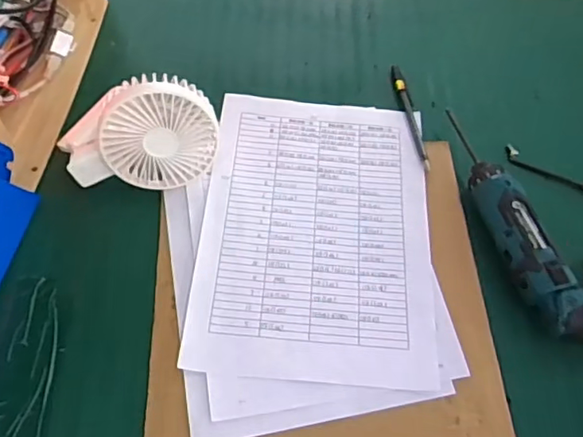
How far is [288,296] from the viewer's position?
0.482 meters

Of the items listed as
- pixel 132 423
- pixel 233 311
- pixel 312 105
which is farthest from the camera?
pixel 312 105

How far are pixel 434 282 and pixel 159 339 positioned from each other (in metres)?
0.246

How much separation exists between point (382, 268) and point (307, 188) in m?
0.110

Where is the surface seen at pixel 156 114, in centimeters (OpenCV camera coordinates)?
(-11.6, -8.9, 47.0)

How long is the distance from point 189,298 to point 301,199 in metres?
0.148

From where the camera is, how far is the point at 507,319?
1.558ft

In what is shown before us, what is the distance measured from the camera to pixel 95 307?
0.472m

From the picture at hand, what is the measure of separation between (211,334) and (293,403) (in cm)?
8.8

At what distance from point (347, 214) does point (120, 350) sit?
241 millimetres

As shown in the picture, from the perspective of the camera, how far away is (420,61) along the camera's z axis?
2.184 ft

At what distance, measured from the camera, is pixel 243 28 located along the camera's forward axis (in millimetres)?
663

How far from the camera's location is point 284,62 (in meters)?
0.642

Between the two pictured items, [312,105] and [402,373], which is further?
[312,105]

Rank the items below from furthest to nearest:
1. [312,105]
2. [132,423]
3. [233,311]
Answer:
[312,105], [233,311], [132,423]

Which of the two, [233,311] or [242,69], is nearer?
[233,311]

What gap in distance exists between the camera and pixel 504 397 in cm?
44.1

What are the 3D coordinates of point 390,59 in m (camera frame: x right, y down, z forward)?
(0.119, -0.191, 0.653)

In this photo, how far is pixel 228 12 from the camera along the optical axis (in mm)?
673

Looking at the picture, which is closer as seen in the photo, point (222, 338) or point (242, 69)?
point (222, 338)

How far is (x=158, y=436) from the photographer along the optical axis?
41.8 centimetres

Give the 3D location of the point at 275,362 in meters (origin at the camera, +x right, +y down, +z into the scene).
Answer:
(-0.013, 0.118, 0.446)

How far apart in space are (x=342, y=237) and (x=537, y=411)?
217 mm
